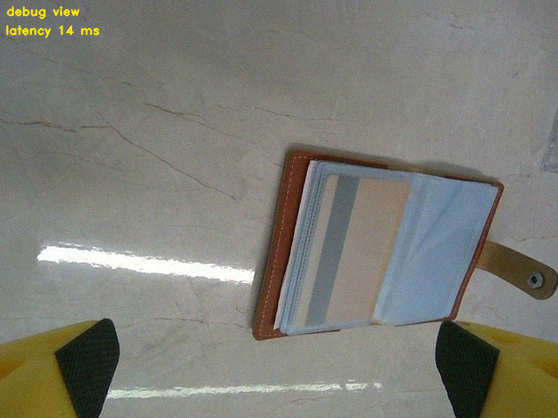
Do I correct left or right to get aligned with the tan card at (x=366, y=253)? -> Right!
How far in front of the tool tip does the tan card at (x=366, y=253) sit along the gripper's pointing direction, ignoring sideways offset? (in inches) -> Roughly 3.6 in ahead of the tips.
